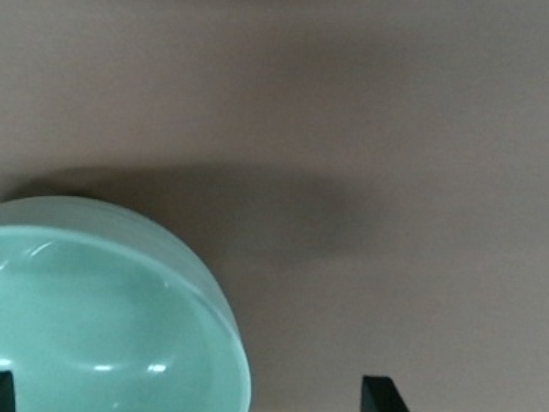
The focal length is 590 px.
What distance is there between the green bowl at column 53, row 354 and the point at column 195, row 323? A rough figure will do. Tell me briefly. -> approx 6 centimetres
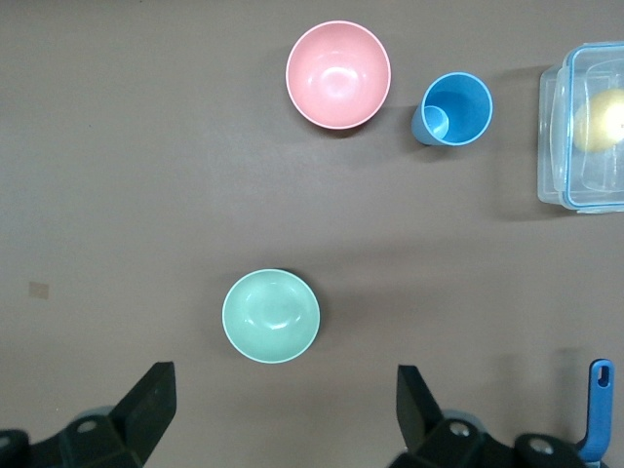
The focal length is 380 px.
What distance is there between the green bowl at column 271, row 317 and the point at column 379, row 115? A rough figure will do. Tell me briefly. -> approx 34 centimetres
